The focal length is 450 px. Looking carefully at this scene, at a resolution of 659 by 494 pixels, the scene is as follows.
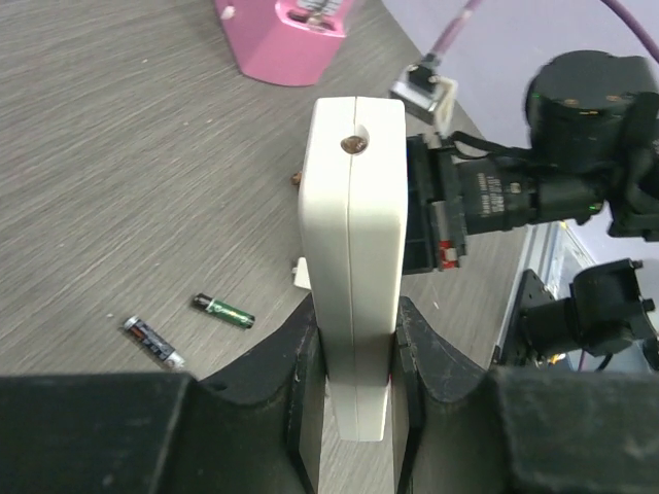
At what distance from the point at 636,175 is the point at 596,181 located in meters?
0.026

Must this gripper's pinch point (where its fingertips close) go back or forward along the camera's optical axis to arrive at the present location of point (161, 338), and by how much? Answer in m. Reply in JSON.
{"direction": "forward", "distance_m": 0.132}

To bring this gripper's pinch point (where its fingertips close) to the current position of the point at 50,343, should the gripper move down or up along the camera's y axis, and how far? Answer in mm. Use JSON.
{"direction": "down", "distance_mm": 34}

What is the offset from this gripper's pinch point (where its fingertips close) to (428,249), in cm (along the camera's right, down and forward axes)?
(6.3, -1.7, 16.6)

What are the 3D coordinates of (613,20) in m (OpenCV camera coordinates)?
(0.368, -0.295, 0.544)

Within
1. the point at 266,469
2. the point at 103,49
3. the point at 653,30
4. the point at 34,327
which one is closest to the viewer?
the point at 266,469

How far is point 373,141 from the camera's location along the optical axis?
0.085 metres

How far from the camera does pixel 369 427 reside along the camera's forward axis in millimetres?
160

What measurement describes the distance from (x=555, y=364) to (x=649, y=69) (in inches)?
15.70

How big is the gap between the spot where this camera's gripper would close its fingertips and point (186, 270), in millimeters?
197

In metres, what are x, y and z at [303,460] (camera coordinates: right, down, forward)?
(-0.005, 0.043, 0.089)

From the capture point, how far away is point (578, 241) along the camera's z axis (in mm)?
752

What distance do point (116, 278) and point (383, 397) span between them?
21.1cm

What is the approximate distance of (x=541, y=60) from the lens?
1.995 ft

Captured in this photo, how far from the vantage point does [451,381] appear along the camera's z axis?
75 millimetres

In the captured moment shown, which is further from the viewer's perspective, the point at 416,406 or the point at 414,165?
the point at 414,165

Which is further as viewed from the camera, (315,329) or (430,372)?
(315,329)

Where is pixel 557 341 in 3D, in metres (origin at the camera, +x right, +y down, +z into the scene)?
(0.267, 0.111, 0.499)

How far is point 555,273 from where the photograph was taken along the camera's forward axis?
0.652m

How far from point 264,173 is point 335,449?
0.756 feet

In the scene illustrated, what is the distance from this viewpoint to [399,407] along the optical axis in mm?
102

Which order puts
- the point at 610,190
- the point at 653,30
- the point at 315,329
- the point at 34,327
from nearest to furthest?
the point at 315,329 < the point at 34,327 < the point at 610,190 < the point at 653,30

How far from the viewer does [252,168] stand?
385mm

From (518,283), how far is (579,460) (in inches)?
23.68

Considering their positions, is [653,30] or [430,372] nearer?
[430,372]

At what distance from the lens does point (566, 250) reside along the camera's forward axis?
0.714 m

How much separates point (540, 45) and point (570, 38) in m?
0.040
